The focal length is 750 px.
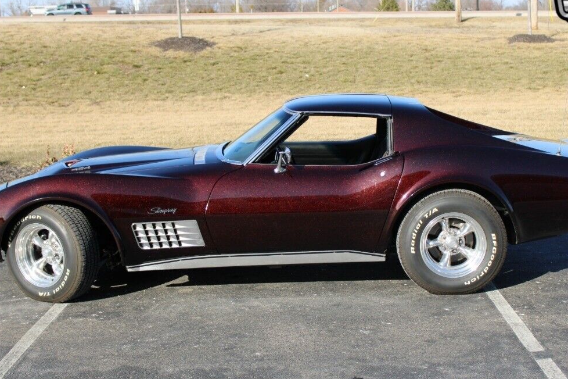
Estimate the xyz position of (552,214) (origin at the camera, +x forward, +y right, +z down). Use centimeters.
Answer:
(535, 192, 18)

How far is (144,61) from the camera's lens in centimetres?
2829

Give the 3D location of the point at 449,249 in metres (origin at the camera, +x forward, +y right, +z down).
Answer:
(5.29, 1.17, 0.42)

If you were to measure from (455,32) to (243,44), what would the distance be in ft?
35.0

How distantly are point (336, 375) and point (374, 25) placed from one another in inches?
1435

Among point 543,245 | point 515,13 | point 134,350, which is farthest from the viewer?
point 515,13

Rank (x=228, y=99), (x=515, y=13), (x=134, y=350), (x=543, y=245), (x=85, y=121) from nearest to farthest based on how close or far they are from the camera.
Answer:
(x=134, y=350), (x=543, y=245), (x=85, y=121), (x=228, y=99), (x=515, y=13)

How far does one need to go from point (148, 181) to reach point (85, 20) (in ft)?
128

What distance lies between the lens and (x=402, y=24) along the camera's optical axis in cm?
3903

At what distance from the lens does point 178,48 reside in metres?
30.4

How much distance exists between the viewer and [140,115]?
21043mm

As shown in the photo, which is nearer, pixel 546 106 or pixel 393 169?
pixel 393 169

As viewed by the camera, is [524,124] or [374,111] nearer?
[374,111]

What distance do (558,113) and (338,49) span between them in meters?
13.5

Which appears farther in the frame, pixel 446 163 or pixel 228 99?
pixel 228 99

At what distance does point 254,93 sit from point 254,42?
8492mm

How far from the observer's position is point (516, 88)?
24.7 meters

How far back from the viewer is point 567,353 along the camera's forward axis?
4286 millimetres

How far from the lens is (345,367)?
4.16m

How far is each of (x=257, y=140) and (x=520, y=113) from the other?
14.8 m

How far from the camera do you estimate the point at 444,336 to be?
458 centimetres

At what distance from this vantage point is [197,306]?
17.1ft

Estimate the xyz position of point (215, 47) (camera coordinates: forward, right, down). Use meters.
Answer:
(30.92, -2.84, -5.90)
